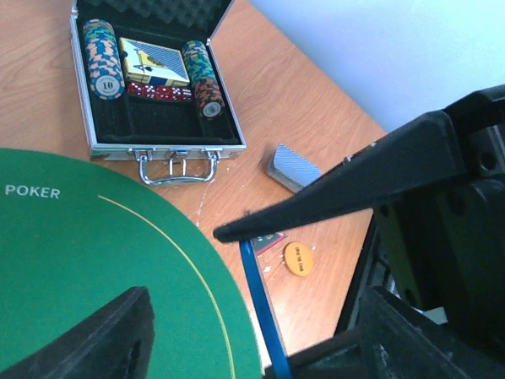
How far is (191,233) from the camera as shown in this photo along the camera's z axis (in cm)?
40.3

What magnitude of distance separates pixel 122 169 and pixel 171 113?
115 millimetres

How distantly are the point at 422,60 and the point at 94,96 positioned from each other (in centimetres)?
65.4

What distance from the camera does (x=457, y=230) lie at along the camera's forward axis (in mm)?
108

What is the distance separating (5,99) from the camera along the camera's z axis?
362 millimetres

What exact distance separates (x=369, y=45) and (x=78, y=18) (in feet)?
1.924

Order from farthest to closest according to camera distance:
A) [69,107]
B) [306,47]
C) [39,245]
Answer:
[306,47], [69,107], [39,245]

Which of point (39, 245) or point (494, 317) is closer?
point (494, 317)

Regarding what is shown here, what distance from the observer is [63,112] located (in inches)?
15.40

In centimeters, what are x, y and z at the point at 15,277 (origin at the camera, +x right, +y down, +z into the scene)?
(-21.3, 7.9, 29.3)

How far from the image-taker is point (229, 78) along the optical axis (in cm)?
57.9

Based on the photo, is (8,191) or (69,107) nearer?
(8,191)

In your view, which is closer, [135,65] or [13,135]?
[13,135]

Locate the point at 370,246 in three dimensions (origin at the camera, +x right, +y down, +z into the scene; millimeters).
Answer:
(198, 96, 552)

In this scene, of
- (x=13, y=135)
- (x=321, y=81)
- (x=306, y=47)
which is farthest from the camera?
(x=306, y=47)

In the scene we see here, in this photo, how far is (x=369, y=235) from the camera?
22.58 inches

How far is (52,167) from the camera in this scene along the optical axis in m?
0.354

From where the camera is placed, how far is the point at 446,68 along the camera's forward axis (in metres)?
0.692

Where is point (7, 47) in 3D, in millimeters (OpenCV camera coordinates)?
(-297, -172, 392)

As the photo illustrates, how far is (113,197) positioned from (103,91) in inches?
5.58

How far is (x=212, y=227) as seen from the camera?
16.71 inches

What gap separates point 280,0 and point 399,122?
40.5 cm

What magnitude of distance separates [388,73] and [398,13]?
0.411ft
